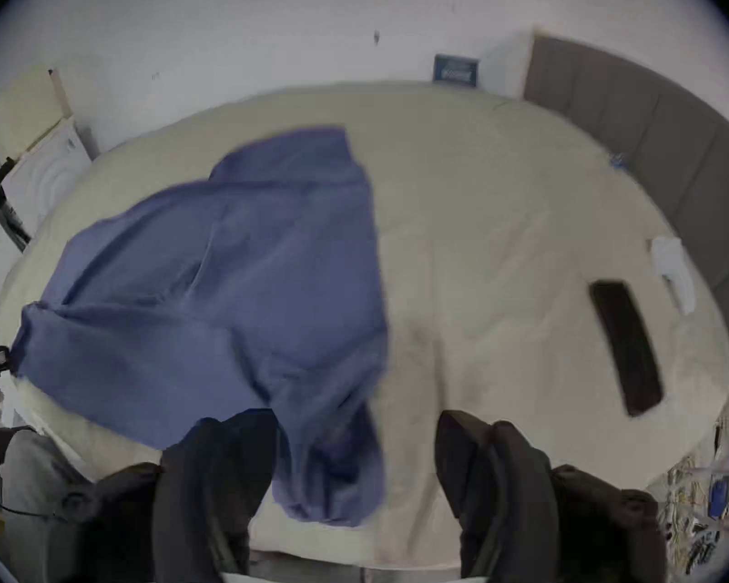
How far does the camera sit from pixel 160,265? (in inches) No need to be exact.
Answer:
9 inches
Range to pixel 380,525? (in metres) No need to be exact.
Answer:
0.12 metres
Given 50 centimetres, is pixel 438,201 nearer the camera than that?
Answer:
yep
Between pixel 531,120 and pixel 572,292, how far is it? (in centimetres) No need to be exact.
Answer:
57 centimetres
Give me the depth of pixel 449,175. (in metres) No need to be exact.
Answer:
0.31 metres
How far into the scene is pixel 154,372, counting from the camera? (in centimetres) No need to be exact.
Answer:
19 centimetres
